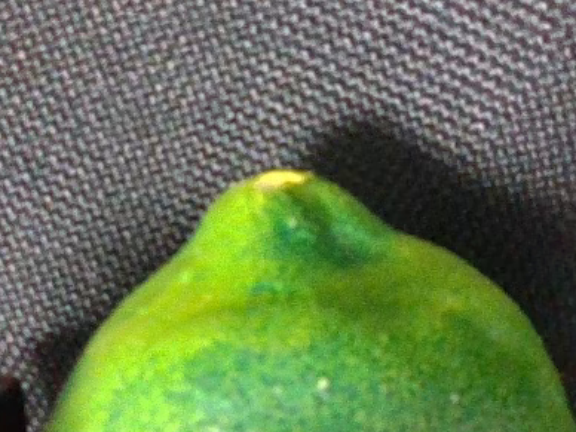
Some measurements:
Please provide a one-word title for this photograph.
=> Lime
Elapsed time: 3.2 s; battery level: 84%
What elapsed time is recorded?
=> 3.2 s
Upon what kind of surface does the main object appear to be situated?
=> It appears to be on a grey, coarsely woven fabric surface.
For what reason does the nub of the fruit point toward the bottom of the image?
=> It points toward the top instead.
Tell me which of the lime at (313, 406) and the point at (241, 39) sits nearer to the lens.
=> lime at (313, 406)
